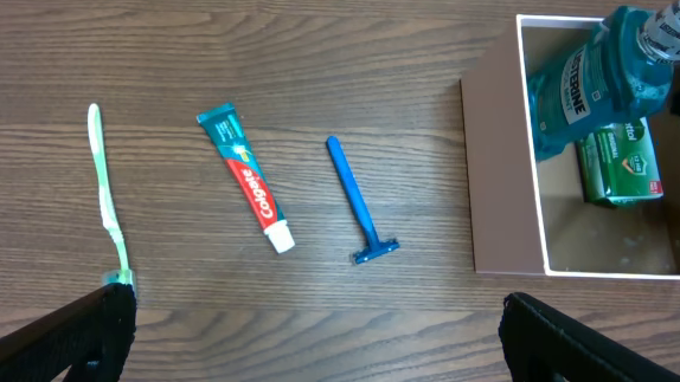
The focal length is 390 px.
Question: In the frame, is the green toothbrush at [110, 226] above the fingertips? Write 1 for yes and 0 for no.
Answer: 1

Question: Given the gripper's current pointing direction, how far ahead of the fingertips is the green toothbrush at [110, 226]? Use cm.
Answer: approximately 20 cm

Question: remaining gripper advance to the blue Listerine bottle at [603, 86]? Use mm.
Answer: approximately 179 mm

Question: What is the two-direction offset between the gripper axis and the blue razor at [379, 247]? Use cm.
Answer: 5 cm right, 13 cm down

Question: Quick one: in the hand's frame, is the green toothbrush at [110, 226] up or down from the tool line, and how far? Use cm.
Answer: 11 cm down

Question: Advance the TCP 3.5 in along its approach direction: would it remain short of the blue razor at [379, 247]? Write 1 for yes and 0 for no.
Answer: 1

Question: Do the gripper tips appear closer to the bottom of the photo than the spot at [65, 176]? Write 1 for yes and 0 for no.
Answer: 1

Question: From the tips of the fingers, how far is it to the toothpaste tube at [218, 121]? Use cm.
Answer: approximately 28 cm

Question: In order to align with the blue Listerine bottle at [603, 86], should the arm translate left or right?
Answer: right

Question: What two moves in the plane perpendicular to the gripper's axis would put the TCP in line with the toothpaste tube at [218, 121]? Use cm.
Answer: 9 cm left, 4 cm down

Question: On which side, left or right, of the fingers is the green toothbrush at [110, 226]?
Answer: left

